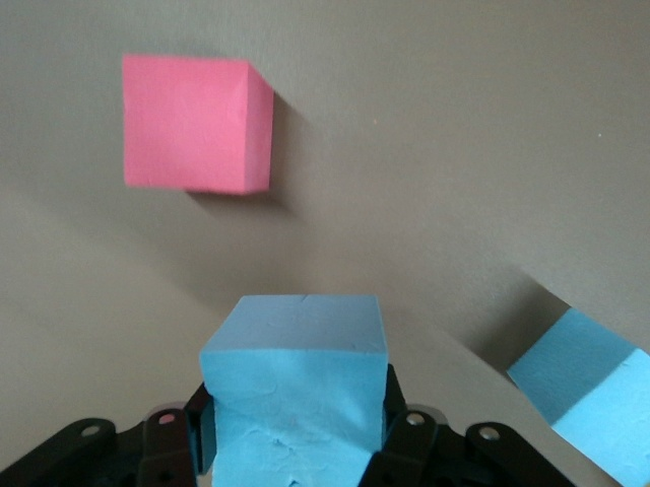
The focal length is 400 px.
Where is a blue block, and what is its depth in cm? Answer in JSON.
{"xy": [295, 365], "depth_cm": 12.4}
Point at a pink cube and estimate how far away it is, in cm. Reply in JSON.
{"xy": [197, 114], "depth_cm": 18.1}
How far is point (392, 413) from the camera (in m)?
0.122
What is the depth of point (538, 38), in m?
0.221
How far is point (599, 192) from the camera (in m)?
0.235
